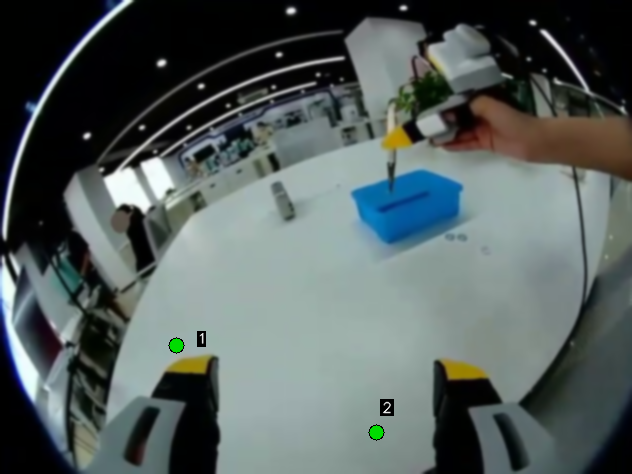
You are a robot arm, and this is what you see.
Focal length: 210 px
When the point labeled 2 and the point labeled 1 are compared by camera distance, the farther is the point labeled 1.
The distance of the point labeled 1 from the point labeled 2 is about 33 cm.
